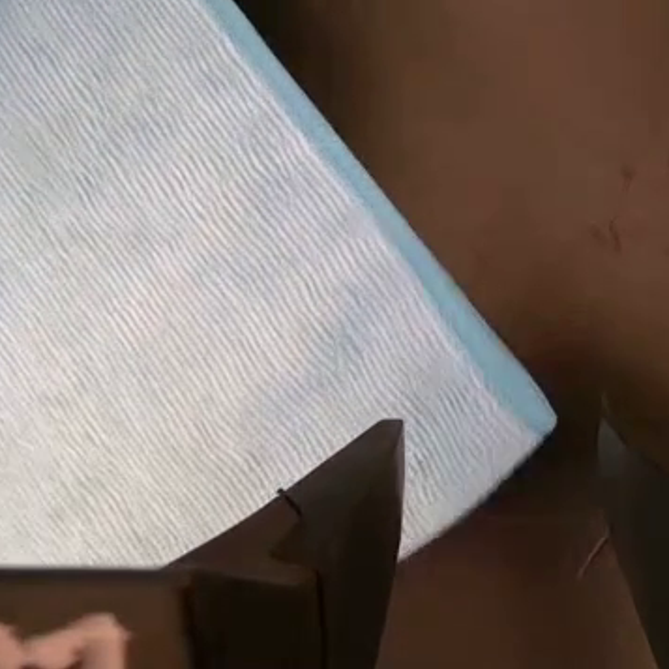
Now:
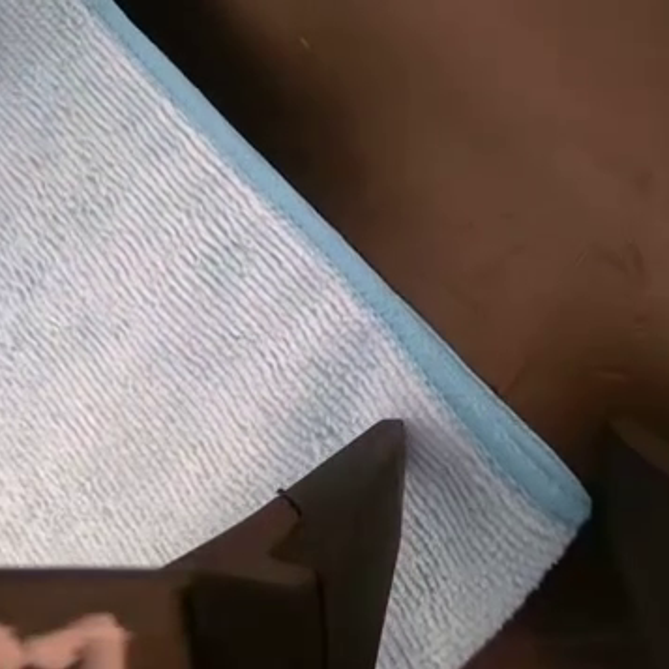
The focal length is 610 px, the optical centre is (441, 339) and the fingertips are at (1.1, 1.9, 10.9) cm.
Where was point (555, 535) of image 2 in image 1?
[527, 438]
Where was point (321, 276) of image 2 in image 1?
[356, 214]
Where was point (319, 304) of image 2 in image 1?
[354, 239]
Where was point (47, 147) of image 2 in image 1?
[109, 61]
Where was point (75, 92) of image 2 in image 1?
[142, 18]
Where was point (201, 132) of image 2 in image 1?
[258, 70]
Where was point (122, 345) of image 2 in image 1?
[175, 254]
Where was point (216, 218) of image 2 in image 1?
[270, 154]
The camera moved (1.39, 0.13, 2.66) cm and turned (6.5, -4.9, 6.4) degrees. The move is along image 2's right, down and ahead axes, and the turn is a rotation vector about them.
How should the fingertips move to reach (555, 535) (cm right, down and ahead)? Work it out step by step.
Same point in image 1: (527, 438)
Lens distortion: small
Corrected for the turn = (527, 438) rotated by (-6.5, 4.9, -6.4) degrees = (599, 499)
Shift in x = 599 − 555 = 44 px
Pixels from centre = 599 − 441 = 158 px
Depth = (focal length × move right − pixels from centre × move ahead) ÷ shift = (610 × 1.39 − 158 × 2.66) ÷ 44 = (847.9 − 420.28) ÷ 44 = 427.62 ÷ 44 = 9.7 cm
Right of the camera = (x − centre x) × depth ÷ focal length = (555 − 441) × 9.7 ÷ 610 = 1.8 cm
Down from the camera = (y − centre y) × depth ÷ focal length = (535 − 339) × 9.7 ÷ 610 = 3.1 cm
From the fingertips = (right, down, depth) − fingertips = (1.8, 3.1, 9.7) − (1.1, 1.9, 10.9) = (0.7, 1.2, -1.2) cm
Between the fingers? yes
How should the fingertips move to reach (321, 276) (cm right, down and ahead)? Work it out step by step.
Same point in image 1: (356, 214)
Lens distortion: small
Corrected for the turn = (356, 214) rotated by (-6.5, 4.9, -6.4) degrees = (400, 293)
Shift in x = 400 − 321 = 79 px
Pixels from centre = 400 − 441 = -41 px
Depth = (focal length × move right − pixels from centre × move ahead) ÷ shift = (610 × 1.39 − (-41) × 2.66) ÷ 79 = (847.9 − (-109.06)) ÷ 79 = 956.96 ÷ 79 = 12.1 cm
Right of the camera = (x − centre x) × depth ÷ focal length = (321 − 441) × 12.1 ÷ 610 = -2.4 cm
Down from the camera = (y − centre y) × depth ÷ focal length = (276 − 339) × 12.1 ÷ 610 = -1.2 cm
From the fingertips = (right, down, depth) − fingertips = (-2.4, -1.2, 12.1) − (1.1, 1.9, 10.9) = (-3.5, -3.1, 1.2) cm
Between the fingers? no
